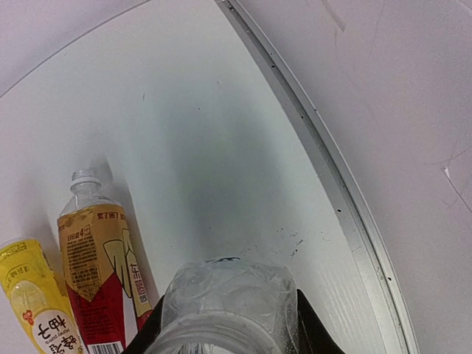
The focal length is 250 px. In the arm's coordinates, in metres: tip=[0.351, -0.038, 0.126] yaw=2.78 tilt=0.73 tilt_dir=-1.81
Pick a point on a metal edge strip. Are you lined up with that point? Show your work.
Metal edge strip: at (324, 173)
Spot straight below the gripper: (245, 272)
Gap right in the image ≈ 0.080 m
Gap up in the image ≈ 0.090 m
Image right, in the arm's axes = (cos(yaw), sin(yaw)) = (cos(2.78), sin(2.78)) = (-0.935, 0.354)
Image up, in the arm's axes = (-sin(yaw), cos(yaw)) = (-0.354, -0.935)
Move = gap right × image right + gap up × image up = 0.080 × (-0.935, 0.354) + 0.090 × (-0.354, -0.935) = (-0.107, -0.056) m
Target = tip + move = (0.351, -0.038) + (-0.107, -0.056) = (0.244, -0.094) m
Distance to move = √((-0.107)² + (-0.056)²) = 0.121 m
Lined up (within 0.02 m)? 0.121 ≥ 0.02, so no
